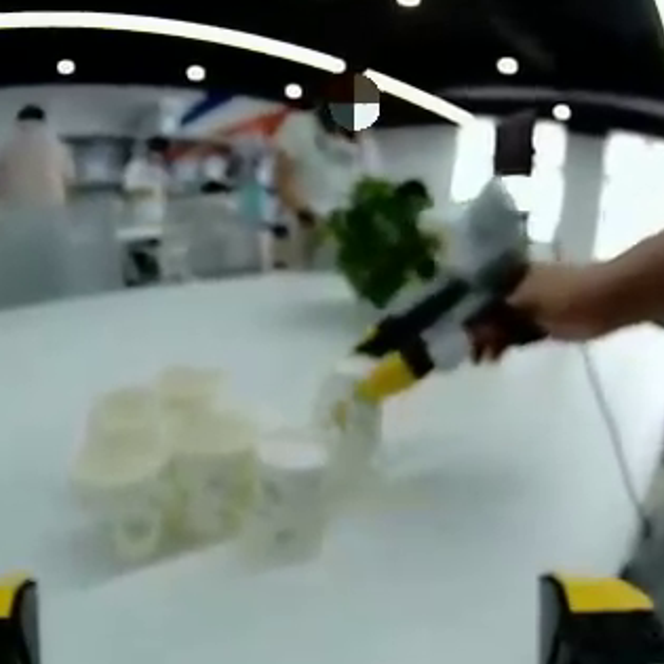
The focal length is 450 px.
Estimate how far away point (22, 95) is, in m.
3.588
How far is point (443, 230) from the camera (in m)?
0.311
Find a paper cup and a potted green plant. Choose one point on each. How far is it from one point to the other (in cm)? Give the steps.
Paper cup: pixel (285, 528), depth ≈ 30.8 cm
Potted green plant: pixel (384, 251), depth ≈ 78.2 cm
Gap across the image ≈ 40.2 cm
Depth gap = 78.2 - 30.8 = 47.4 cm
Straight-line distance = √(gap across the image² + depth gap²) = √(40.2² + 47.4²) = 62.2 cm
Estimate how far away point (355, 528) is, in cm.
35.9
